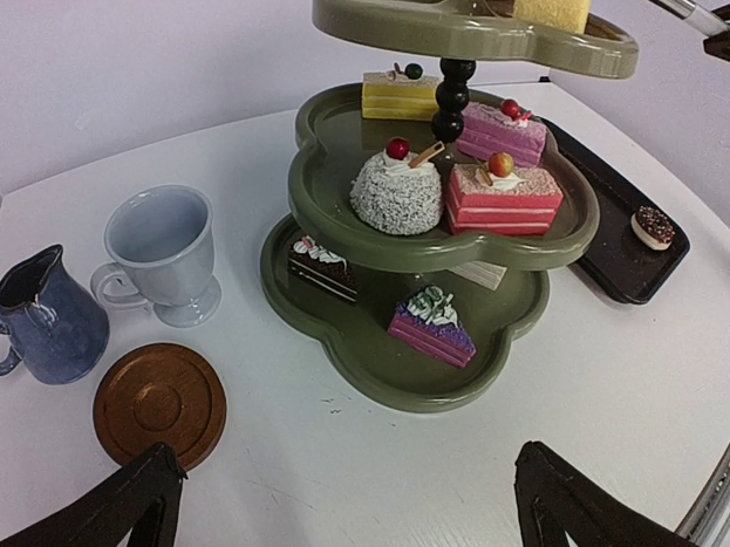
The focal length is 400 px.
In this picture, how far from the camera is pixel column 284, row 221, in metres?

0.388 m

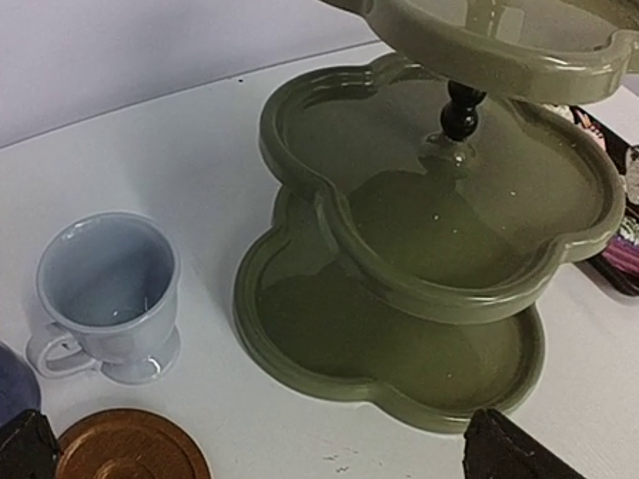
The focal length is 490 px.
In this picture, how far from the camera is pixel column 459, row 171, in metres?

0.294 m

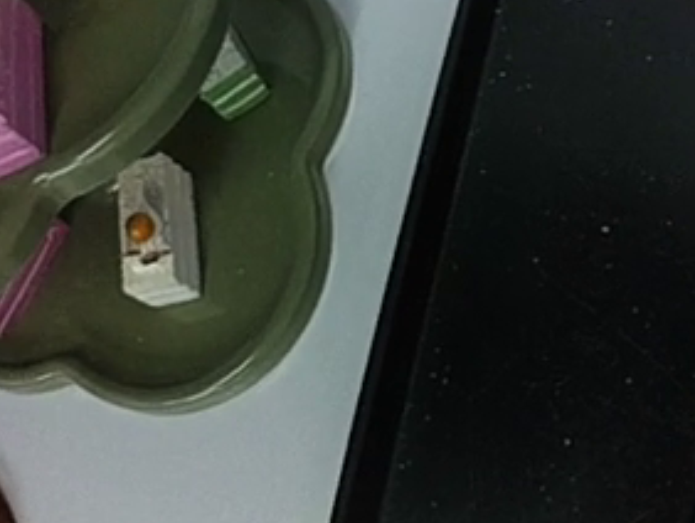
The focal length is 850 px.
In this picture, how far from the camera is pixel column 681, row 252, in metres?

0.357 m

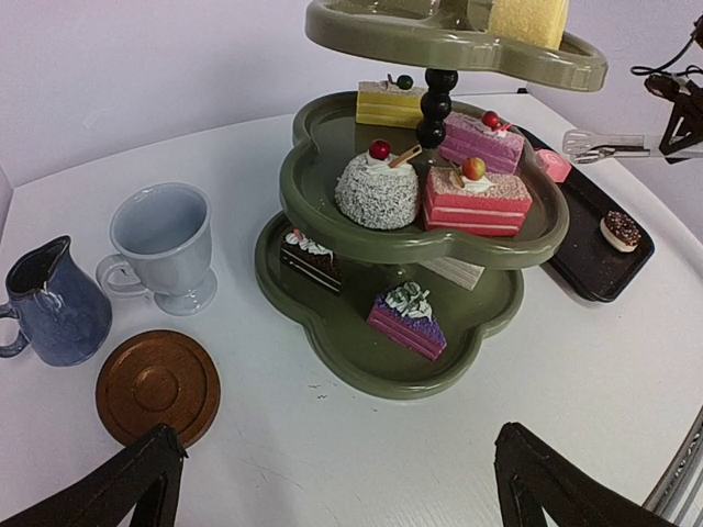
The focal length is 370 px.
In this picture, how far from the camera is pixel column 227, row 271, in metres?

0.364 m

